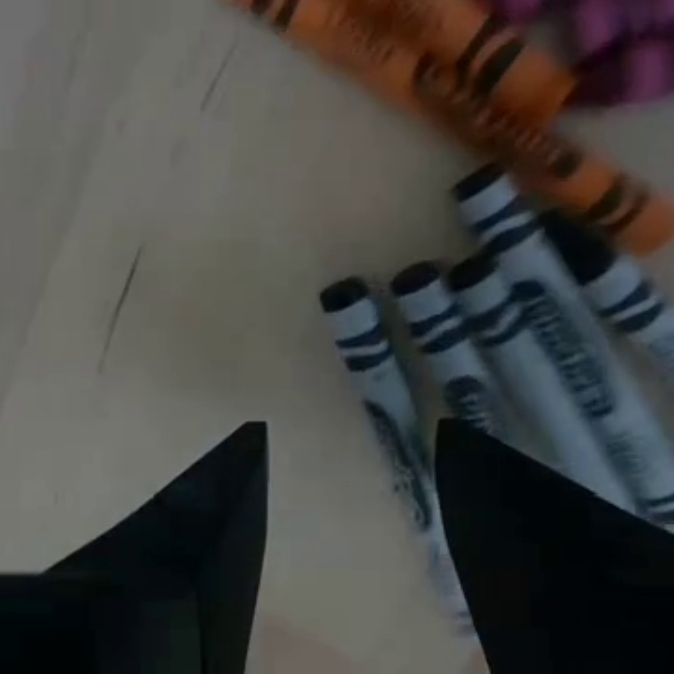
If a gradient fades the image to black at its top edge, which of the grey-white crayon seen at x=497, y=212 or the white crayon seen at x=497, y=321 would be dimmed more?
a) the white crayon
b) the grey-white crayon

b

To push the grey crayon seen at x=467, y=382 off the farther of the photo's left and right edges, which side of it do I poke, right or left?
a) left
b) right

b

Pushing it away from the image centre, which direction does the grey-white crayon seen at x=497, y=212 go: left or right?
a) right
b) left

a

